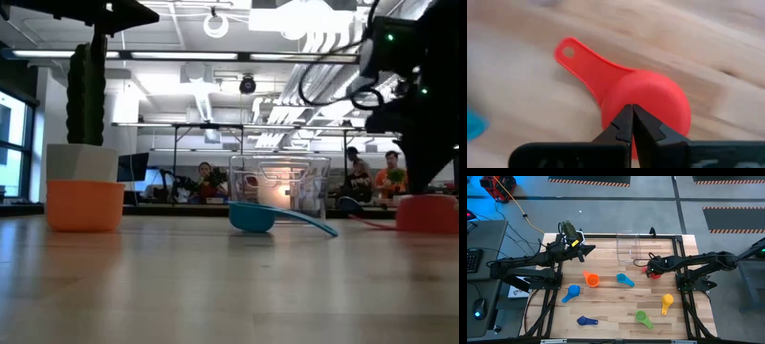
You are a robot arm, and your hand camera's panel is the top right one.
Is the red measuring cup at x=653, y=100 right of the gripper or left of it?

Right.

